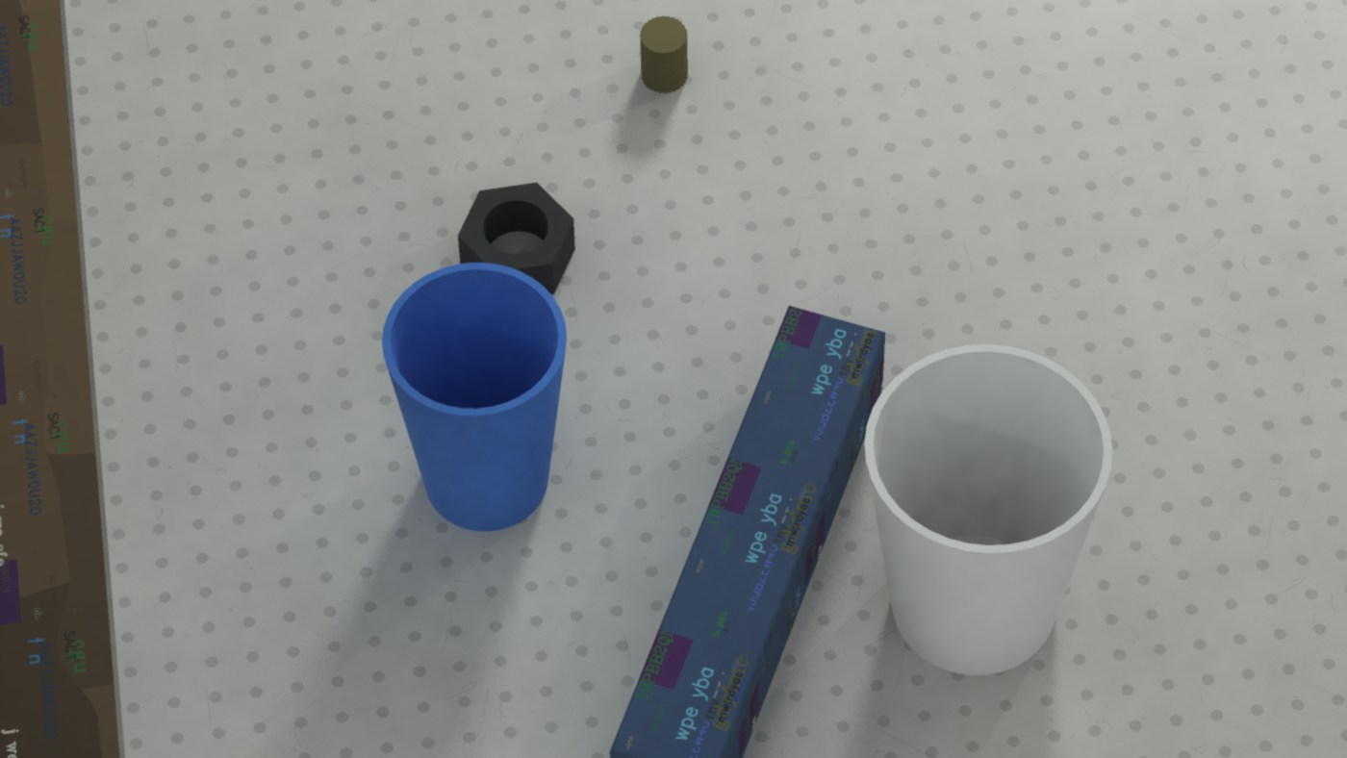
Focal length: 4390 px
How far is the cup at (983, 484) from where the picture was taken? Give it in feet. Looks like 5.2 ft.
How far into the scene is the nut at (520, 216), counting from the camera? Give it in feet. I'd estimate 5.5 ft.
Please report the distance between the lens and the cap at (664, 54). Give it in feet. I'd estimate 5.6 ft.
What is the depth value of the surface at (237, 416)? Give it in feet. Close to 5.4 ft.
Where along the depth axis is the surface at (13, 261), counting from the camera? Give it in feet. 9.3 ft.
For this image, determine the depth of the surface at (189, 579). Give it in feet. I'd estimate 5.2 ft.
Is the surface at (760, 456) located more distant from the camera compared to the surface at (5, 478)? no
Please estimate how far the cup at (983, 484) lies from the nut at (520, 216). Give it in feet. Roughly 0.7 ft.
